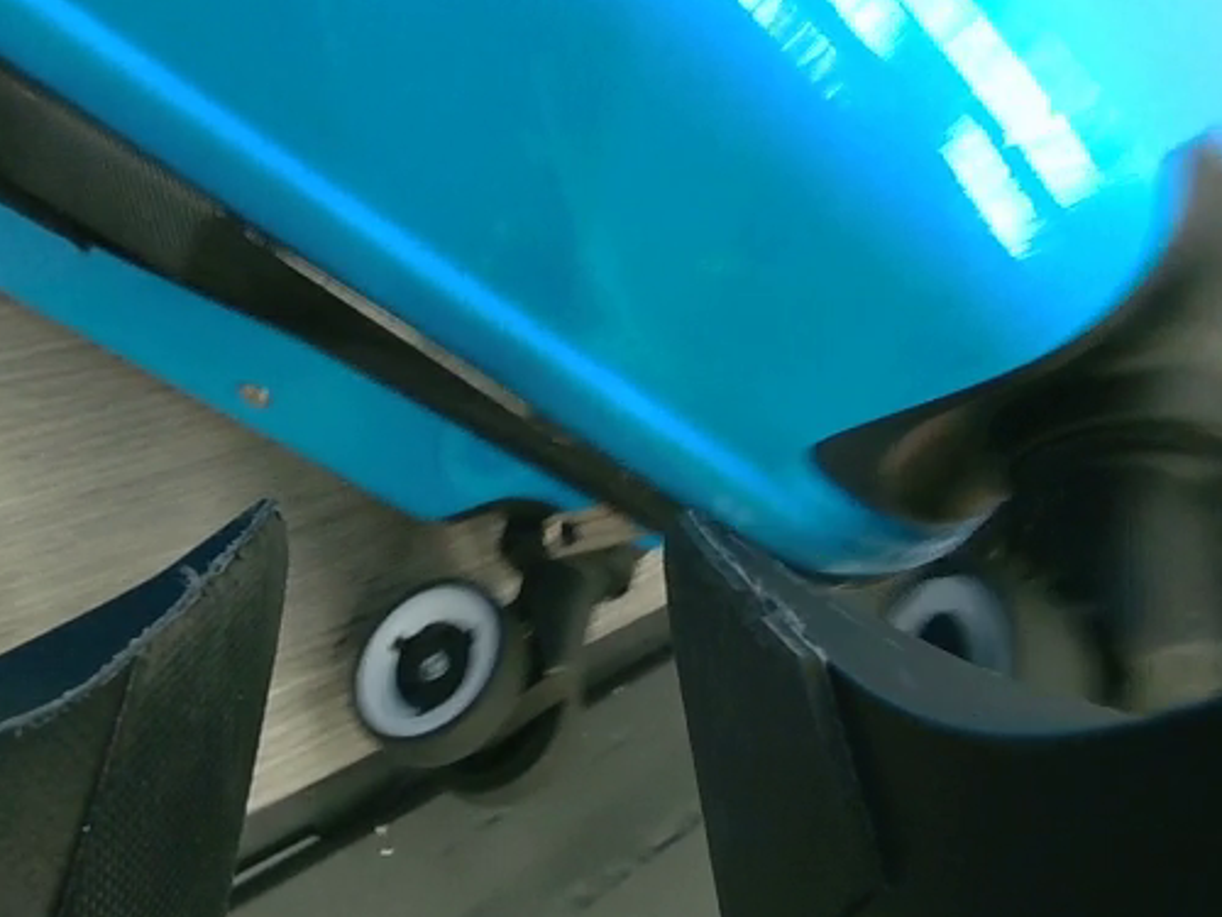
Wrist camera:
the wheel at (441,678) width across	50 mm.
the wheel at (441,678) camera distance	269 mm.
